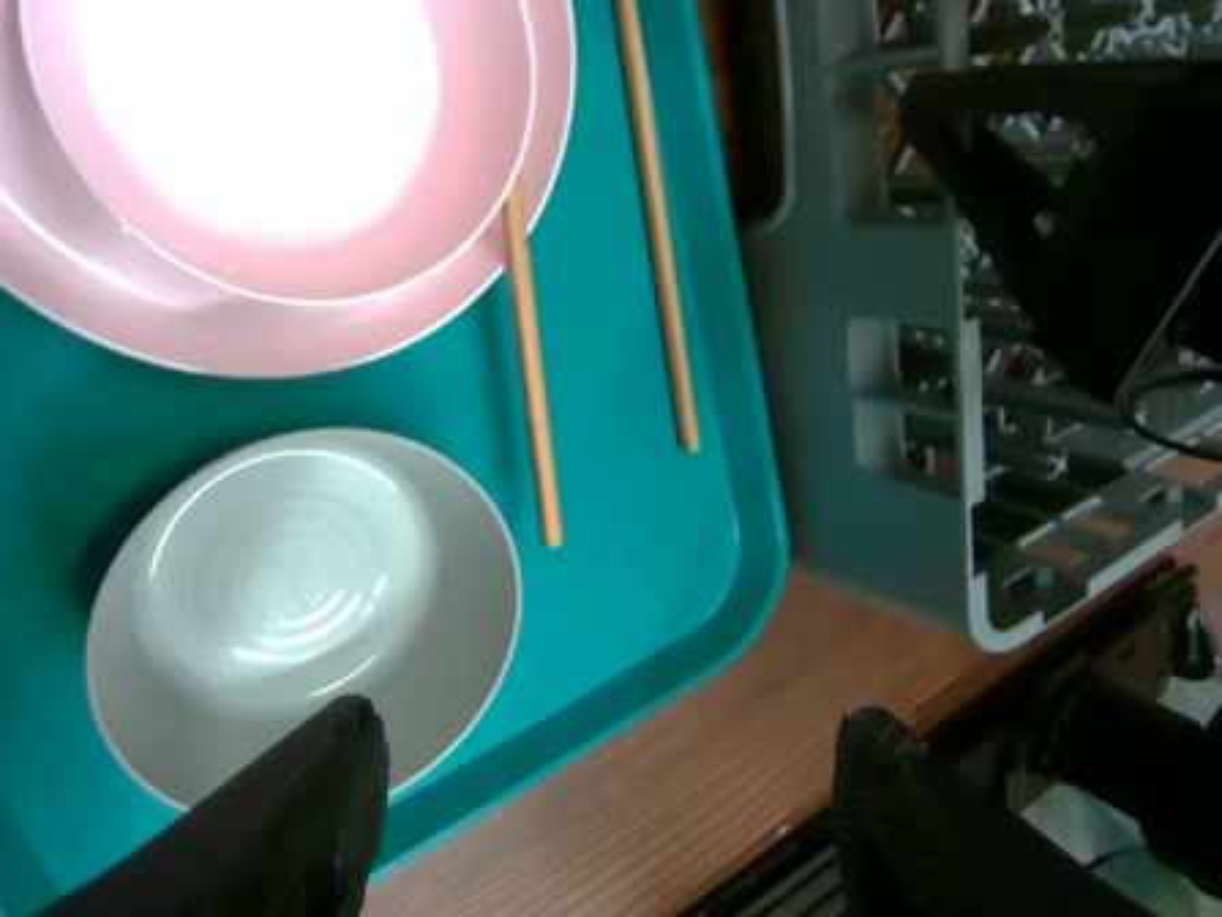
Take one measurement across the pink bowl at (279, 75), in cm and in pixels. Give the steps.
True size ~ 11.5 cm
Edge pixels: (47, 118), (530, 118)
Size in the image = 530 - 47 = 483 px
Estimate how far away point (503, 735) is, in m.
0.34
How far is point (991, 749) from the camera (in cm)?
47.5
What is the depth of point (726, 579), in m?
0.39
